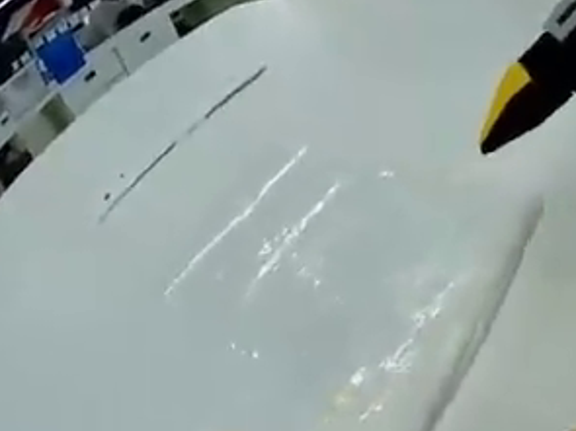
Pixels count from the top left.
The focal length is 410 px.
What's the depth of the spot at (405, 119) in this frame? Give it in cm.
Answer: 33.1 centimetres
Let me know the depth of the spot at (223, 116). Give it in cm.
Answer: 48.7 centimetres
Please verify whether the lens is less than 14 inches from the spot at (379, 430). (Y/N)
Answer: Y
